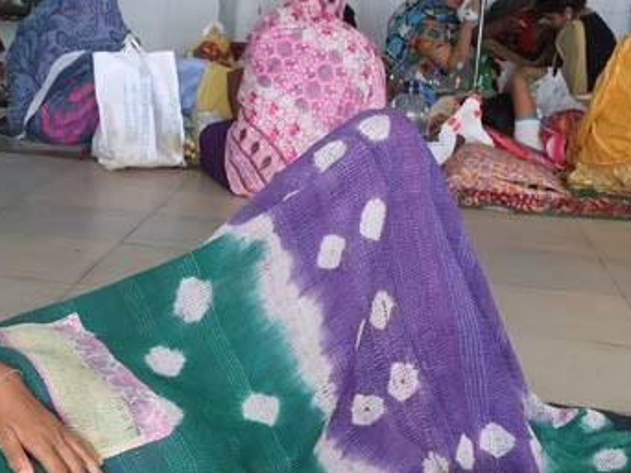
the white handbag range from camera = 3.80 m
